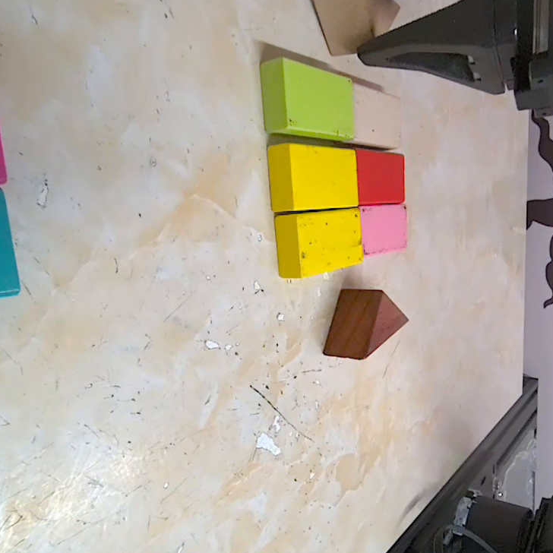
Does the width of the brown block @ [367, 320] exceed 6.4 cm? Return a boolean. -> False
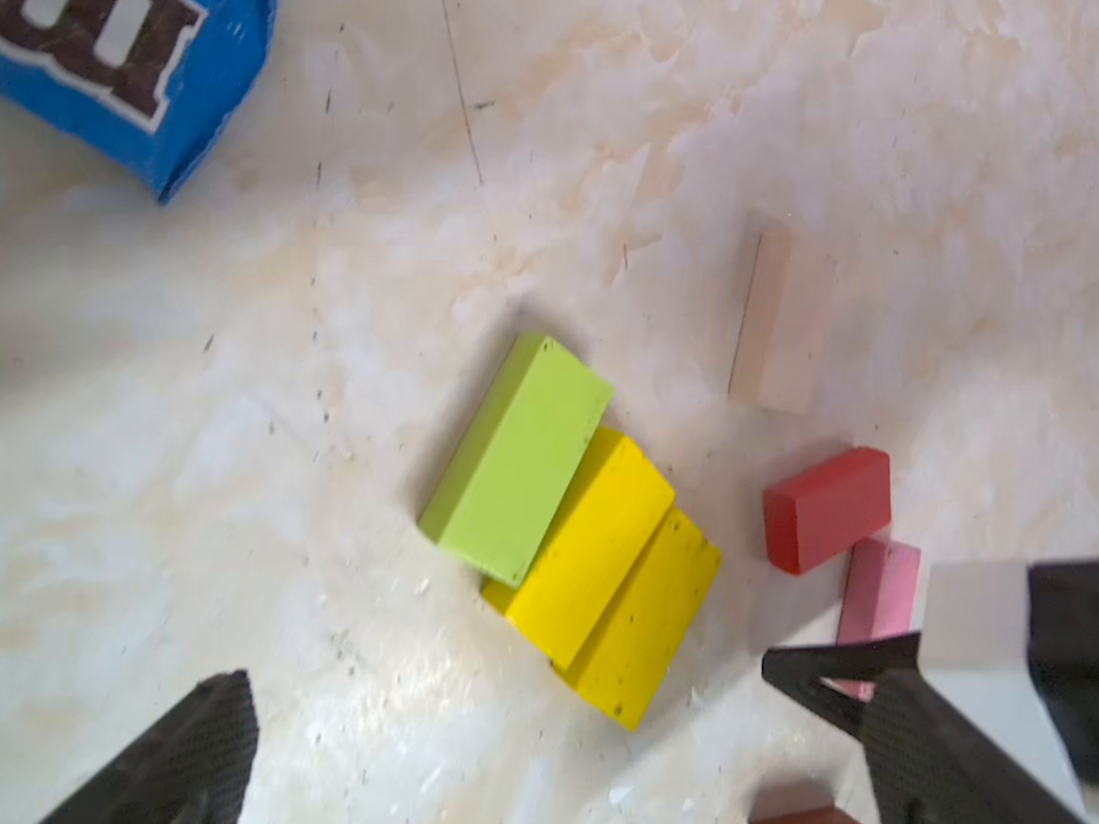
Does the width of the green block @ [535, 423] exceed 2 cm? Return a boolean. -> True
